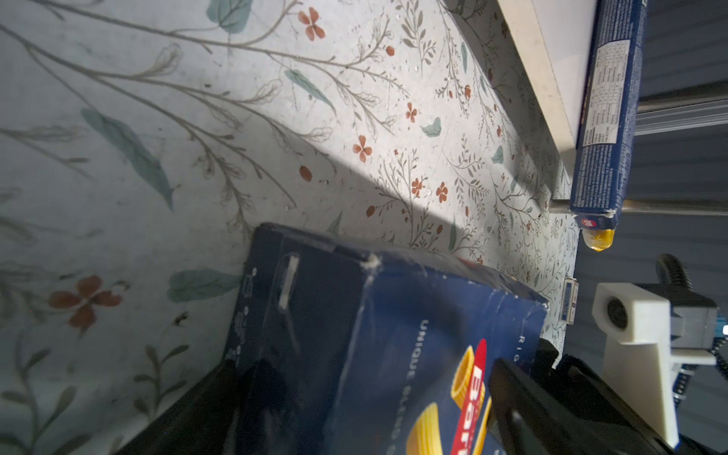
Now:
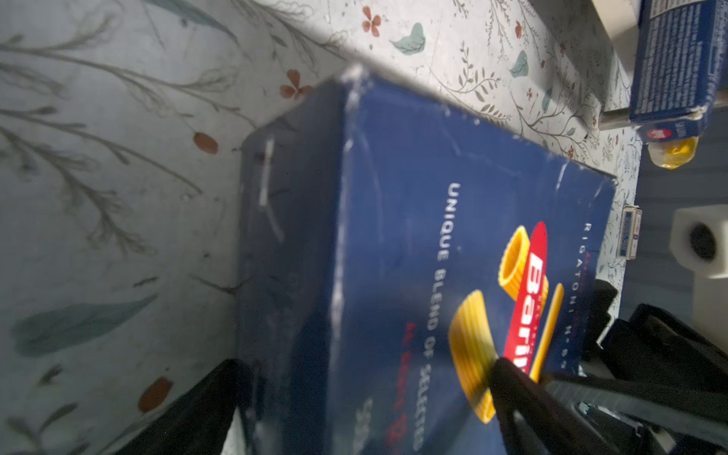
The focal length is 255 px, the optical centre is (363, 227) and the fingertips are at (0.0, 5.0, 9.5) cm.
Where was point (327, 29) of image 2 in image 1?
[385, 113]
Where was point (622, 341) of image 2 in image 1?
[552, 384]
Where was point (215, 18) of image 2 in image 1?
[326, 96]
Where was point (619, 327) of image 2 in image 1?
[551, 375]
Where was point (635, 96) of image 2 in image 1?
[573, 195]
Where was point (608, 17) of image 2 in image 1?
[557, 138]
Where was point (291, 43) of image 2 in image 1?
[364, 118]
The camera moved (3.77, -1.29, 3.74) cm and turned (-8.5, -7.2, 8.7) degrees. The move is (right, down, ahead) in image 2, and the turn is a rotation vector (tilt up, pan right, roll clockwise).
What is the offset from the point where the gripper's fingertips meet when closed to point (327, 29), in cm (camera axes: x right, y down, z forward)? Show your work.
Same point in image 1: (385, 113)
Lens distortion: small
Corrected for the turn = (385, 113) rotated by (8.5, 7.2, -8.7) degrees = (399, 57)
Disparity in x = 399 - 327 = 72 px
Pixels from centre = 399 - 363 = 36 px
Depth = (focal length * move right - pixels from centre * move ahead) / disparity = (255 * 3.77 - 36 * 3.74) / 72 = (961.35 - 134.64) / 72 = 826.71 / 72 = 11.5 cm
Right of the camera: about -1.7 cm
Down from the camera: about -8.4 cm
From the fingertips = (right, down, depth) - fingertips = (-1.7, -8.4, 11.5) - (0.0, 5.0, 9.5) = (-1.7, -13.4, 2.0) cm
Between the fingers? no
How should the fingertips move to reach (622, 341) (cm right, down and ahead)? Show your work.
Same point in image 1: (552, 384)
Lens distortion: small, but non-square pixels can throw off triangulation
Estimated depth: about 18.6 cm
Right of the camera: about 18.9 cm
Down from the camera: about 7.8 cm
From the fingertips = (right, down, depth) - fingertips = (18.9, 7.8, 18.6) - (0.0, 5.0, 9.5) = (18.9, 2.8, 9.1) cm
Between the fingers? no
